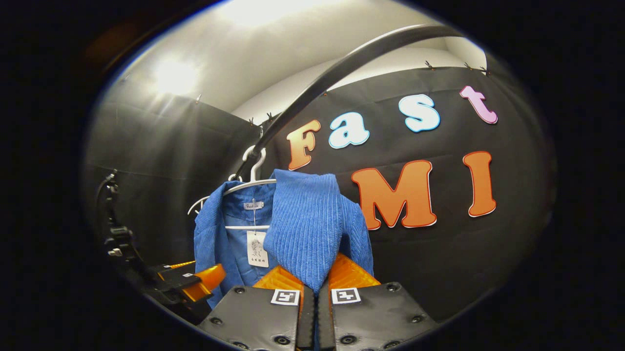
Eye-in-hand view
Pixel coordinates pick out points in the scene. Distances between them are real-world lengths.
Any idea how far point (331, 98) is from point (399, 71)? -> 0.569 metres.
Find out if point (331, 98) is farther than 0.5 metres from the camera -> Yes.
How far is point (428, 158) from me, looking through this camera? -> 0.564 metres.
